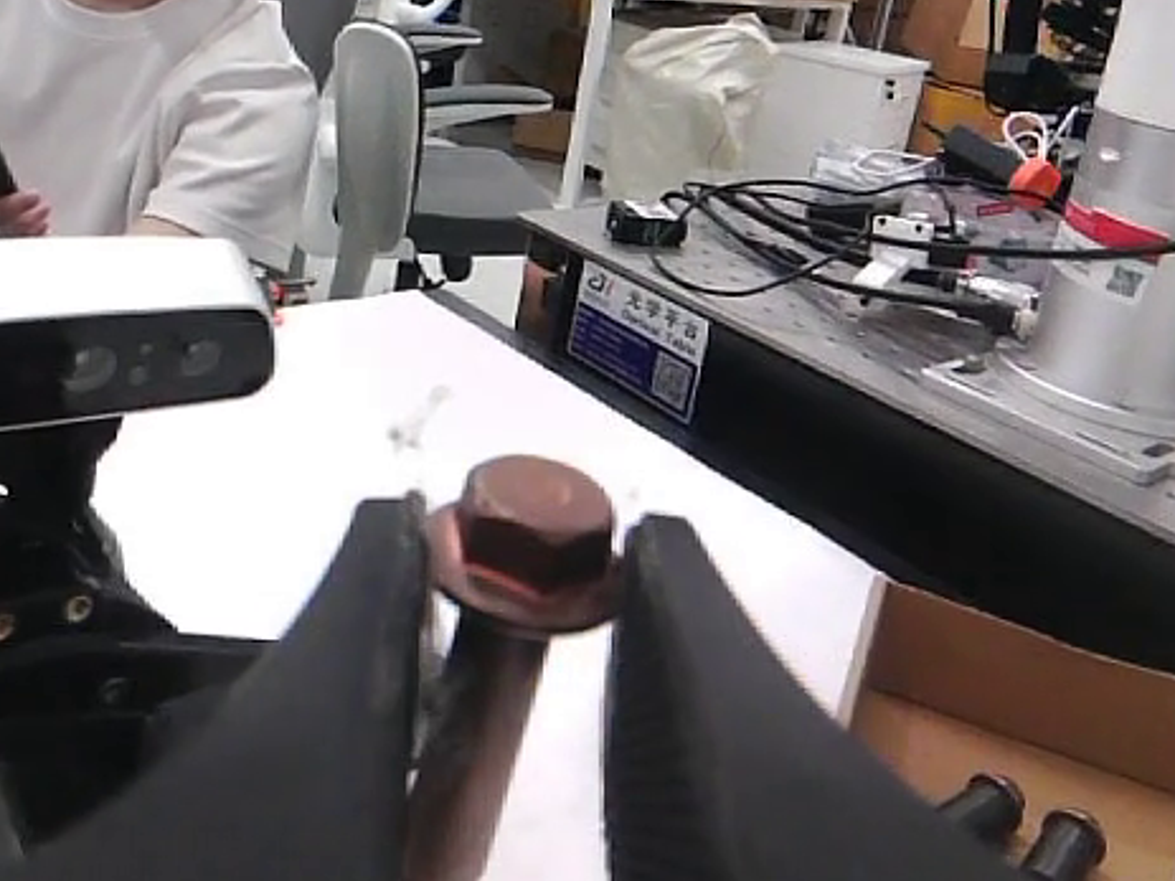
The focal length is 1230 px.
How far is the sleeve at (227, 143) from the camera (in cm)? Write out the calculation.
Actual size ≈ 10.6 cm
Opposite edges: (182, 126), (308, 173)
Apparent size = √((308 − 182)² + (173 − 126)²) = 134 px
Distance from the camera = focal length × actual size / apparent size = 1230 × 10.6 / 134 = 97.3 cm
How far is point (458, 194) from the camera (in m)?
2.171
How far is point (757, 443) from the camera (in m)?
0.728
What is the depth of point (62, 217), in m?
1.020
